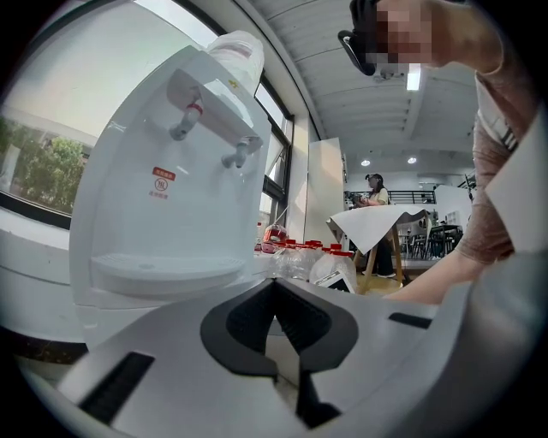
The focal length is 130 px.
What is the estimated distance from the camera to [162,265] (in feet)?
0.401

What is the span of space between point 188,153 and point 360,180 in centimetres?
750.0

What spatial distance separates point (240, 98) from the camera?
0.710ft

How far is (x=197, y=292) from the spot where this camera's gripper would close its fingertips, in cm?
13.7

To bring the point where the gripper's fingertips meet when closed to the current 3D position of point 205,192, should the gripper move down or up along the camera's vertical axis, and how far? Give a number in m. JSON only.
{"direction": "up", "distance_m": 0.094}

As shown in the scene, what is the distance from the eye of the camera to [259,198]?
0.985 feet

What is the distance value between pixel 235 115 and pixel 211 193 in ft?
0.548

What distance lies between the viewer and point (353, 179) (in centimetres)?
604.3

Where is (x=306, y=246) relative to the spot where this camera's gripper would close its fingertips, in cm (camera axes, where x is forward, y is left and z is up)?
(71.3, -21.0, -15.5)

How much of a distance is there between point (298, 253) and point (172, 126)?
2.637 feet

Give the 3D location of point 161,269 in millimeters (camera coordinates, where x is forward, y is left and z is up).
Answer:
(110, 123, -61)

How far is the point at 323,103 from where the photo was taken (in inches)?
69.96

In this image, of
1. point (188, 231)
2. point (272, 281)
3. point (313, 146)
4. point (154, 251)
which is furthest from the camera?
point (313, 146)

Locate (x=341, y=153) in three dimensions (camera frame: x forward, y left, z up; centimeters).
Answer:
(136.1, -81.9, 74.4)

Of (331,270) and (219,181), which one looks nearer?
(219,181)

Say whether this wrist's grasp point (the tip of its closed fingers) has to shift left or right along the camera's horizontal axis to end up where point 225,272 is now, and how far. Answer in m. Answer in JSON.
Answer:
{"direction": "left", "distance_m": 0.080}

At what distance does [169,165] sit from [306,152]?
174.6cm

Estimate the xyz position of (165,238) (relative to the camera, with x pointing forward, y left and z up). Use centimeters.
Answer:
(15.3, 15.4, -3.3)

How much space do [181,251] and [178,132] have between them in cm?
18.2

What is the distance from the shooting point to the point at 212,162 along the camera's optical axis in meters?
0.222

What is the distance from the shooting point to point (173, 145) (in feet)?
0.513

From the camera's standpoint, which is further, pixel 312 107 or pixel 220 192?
pixel 312 107

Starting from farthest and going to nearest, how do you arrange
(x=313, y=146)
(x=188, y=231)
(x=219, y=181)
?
(x=313, y=146) → (x=219, y=181) → (x=188, y=231)

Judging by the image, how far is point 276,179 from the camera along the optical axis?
1685 millimetres

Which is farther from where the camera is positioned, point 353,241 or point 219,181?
point 353,241

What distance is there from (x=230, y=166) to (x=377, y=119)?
3.116 m

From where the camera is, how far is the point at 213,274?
160 millimetres
